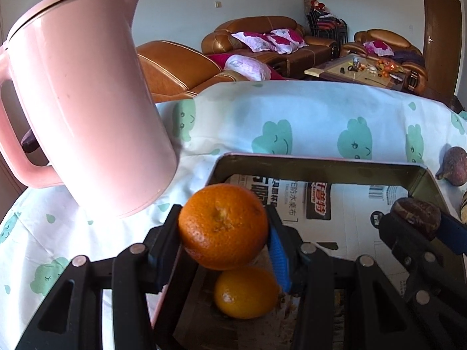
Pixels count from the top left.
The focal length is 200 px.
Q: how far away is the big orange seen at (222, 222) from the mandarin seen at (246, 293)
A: About 4.5 centimeters, straight-line.
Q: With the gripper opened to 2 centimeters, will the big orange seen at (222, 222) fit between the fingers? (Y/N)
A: N
